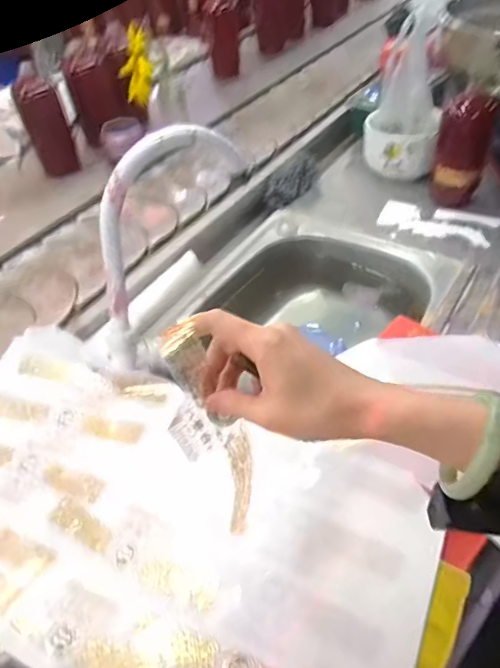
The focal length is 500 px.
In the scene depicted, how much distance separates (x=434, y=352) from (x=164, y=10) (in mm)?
1531

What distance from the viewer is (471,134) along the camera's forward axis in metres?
0.79

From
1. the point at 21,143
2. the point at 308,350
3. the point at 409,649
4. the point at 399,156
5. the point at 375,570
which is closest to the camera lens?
the point at 308,350

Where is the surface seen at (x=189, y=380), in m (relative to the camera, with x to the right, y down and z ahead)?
(-0.045, 0.035, 0.376)

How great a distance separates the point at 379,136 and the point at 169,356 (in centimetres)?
74.3

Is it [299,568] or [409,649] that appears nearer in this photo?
[409,649]

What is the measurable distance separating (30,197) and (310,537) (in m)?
0.81

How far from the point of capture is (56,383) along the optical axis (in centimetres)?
61.0

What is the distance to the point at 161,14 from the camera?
1602mm

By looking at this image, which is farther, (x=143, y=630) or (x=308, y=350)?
(x=143, y=630)

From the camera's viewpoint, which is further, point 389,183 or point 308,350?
point 389,183

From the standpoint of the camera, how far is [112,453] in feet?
1.79

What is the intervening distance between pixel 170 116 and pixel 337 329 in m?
0.57

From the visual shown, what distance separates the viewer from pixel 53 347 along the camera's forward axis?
62.0 centimetres

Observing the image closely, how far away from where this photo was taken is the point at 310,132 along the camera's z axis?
40.59 inches

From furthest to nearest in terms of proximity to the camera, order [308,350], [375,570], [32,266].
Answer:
1. [32,266]
2. [375,570]
3. [308,350]

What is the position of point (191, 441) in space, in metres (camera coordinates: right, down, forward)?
(-0.046, 0.085, 0.394)

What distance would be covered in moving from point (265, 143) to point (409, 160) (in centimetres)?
31.3

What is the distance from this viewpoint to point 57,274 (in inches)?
30.31

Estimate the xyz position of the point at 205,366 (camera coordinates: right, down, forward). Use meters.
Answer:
(-0.033, 0.024, 0.376)

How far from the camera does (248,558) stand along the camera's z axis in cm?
46.0

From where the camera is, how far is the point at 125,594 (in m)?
0.45

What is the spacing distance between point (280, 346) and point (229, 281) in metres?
0.46
